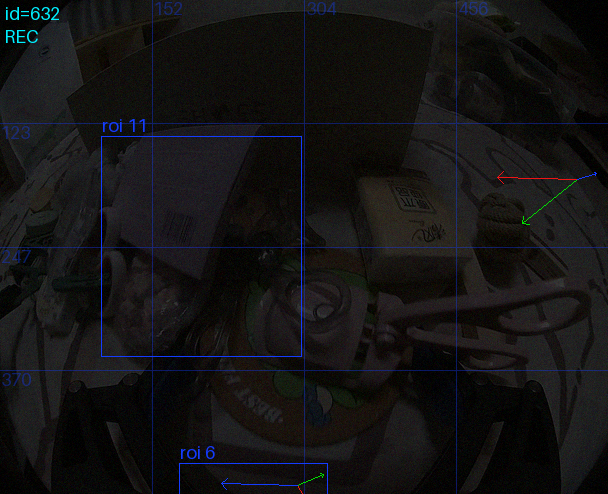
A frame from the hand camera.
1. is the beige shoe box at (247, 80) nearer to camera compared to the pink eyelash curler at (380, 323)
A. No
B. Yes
A
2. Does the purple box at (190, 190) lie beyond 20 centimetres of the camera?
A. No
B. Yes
A
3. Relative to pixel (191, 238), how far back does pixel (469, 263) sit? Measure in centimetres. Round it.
3 centimetres
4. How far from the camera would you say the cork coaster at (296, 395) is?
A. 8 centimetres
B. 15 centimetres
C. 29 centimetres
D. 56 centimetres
A
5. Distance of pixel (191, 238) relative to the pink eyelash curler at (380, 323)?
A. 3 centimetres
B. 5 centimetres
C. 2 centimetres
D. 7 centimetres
D
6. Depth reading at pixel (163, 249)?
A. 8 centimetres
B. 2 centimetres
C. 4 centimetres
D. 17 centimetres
A
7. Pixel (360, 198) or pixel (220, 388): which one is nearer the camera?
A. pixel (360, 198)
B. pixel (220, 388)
B
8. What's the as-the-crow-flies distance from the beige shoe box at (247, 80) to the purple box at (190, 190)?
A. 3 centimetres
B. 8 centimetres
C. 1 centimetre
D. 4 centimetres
B
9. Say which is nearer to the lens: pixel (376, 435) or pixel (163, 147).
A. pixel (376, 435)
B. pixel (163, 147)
A
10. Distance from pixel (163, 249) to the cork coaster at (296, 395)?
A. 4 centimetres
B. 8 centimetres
B
